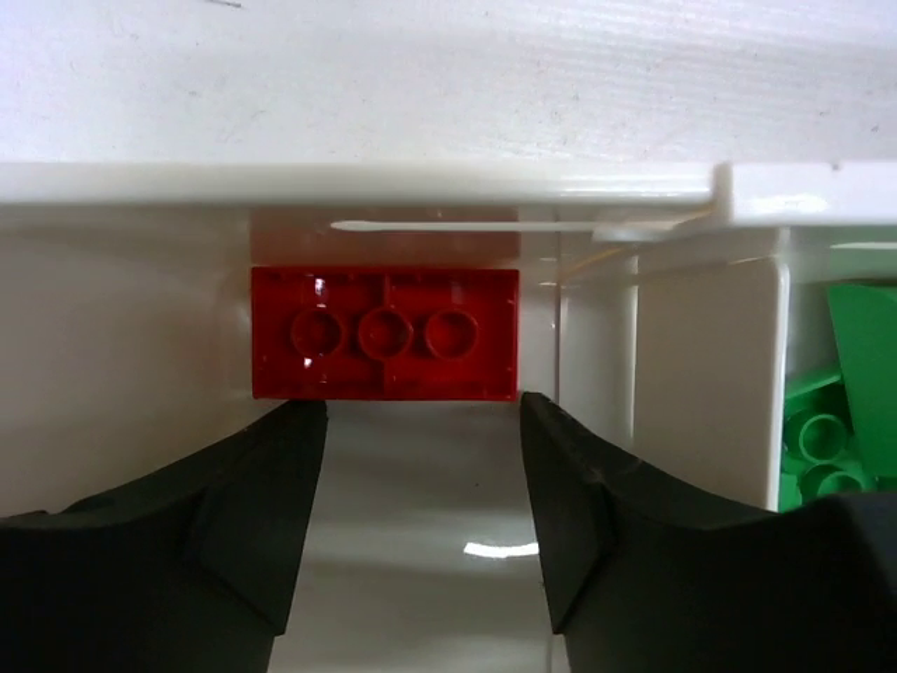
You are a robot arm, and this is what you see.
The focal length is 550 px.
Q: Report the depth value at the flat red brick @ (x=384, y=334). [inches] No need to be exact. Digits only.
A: 5
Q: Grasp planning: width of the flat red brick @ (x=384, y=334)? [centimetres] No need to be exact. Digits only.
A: 3
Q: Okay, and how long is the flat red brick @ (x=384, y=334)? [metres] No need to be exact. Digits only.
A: 0.06
